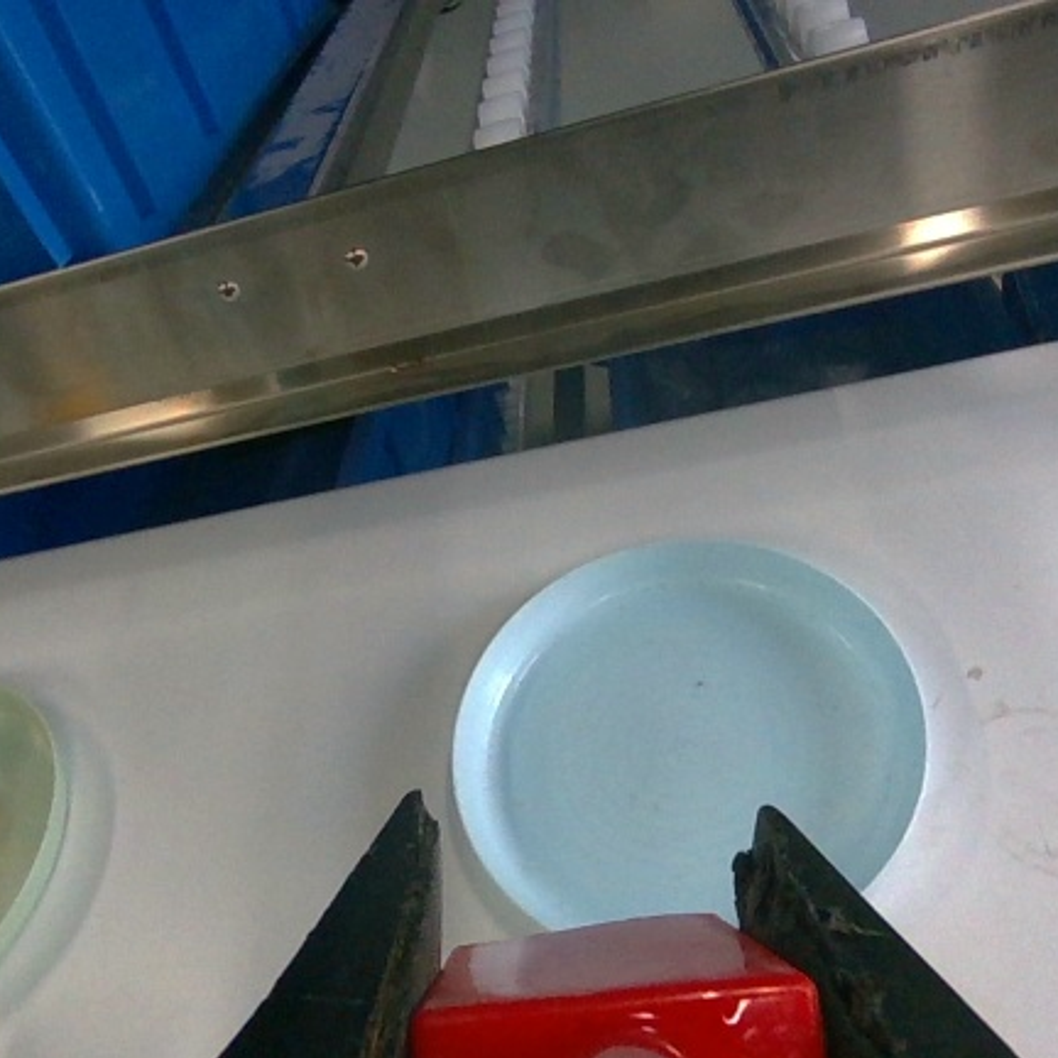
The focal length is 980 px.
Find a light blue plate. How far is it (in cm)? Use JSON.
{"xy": [691, 721], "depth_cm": 39.9}
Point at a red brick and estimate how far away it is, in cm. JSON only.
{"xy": [628, 1056], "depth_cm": 7.0}
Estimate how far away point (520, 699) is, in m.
0.423
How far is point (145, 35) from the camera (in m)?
0.432
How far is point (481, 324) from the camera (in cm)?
41.2
